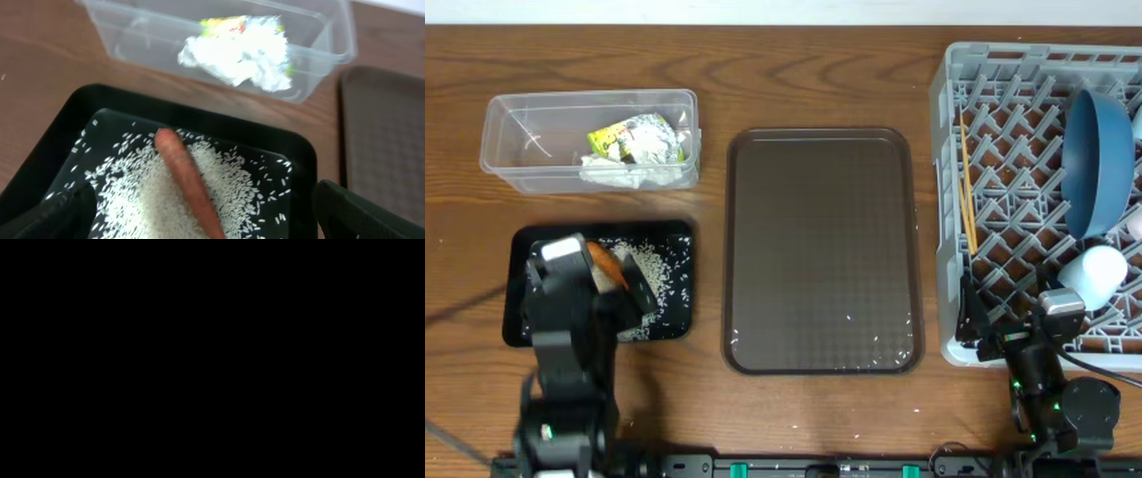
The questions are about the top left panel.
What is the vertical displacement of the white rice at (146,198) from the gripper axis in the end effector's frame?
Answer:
Down: 10.9 cm
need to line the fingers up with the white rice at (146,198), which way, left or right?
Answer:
Left
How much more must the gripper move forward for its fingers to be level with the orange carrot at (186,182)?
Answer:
10.1 cm
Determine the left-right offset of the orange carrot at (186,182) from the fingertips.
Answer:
Left: 1.6 cm
